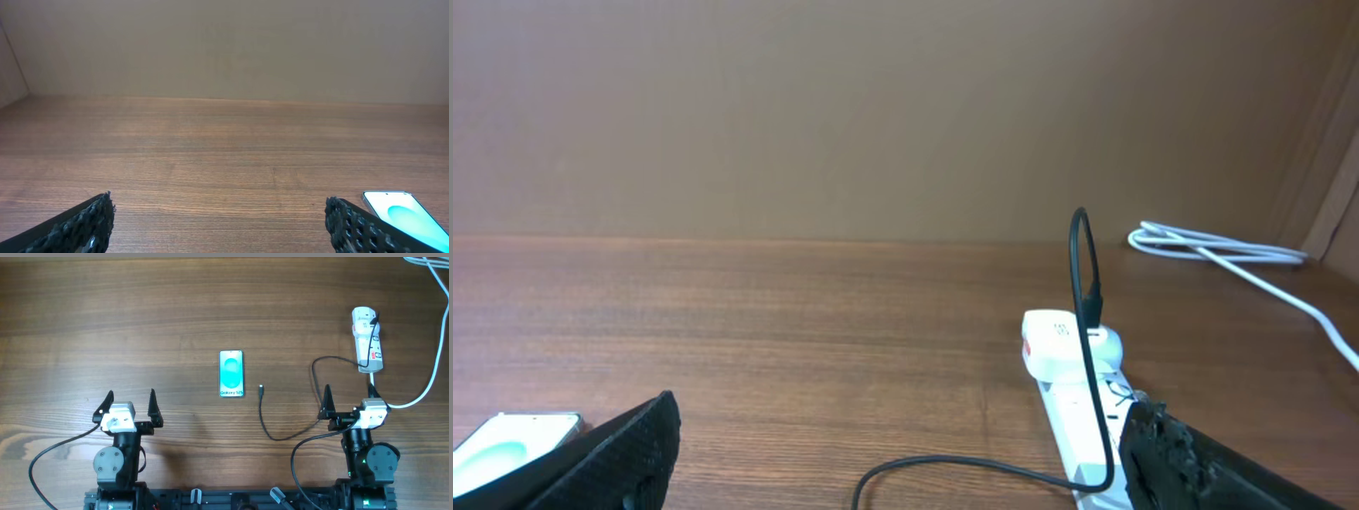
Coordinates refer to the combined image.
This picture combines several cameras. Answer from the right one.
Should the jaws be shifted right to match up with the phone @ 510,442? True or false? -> False
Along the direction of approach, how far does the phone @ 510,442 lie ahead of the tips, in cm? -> Approximately 15.6 cm
